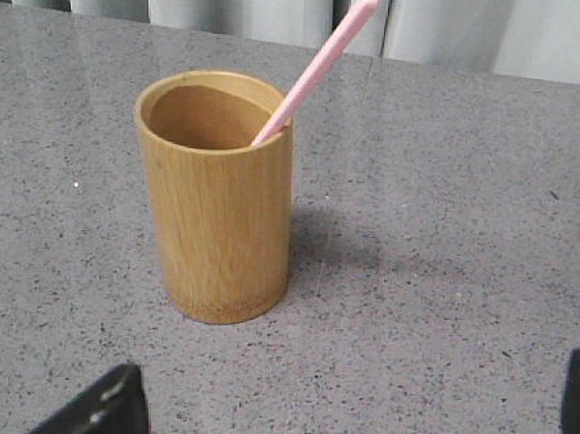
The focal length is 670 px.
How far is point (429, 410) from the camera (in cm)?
37.5
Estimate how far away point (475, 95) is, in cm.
64.1
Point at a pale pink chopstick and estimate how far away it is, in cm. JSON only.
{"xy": [362, 8], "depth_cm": 27.4}
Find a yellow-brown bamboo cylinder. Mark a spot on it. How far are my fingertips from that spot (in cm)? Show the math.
Where the fingertips would meet: pixel (367, 407), depth ~ 11.7 cm
Yellow-brown bamboo cylinder: pixel (221, 192), depth ~ 33.5 cm
Ahead = object depth - fingertip depth = 33.5 - 11.7 = 21.8 cm
Right of the fingertips ~ -6.8 cm
Down from the fingertips ~ -4.8 cm
Straight-line distance = sqrt(ahead**2 + right**2 + down**2) = sqrt(21.8**2 + (-6.8)**2 + (-4.8)**2) = 23.3 cm
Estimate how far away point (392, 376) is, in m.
0.390
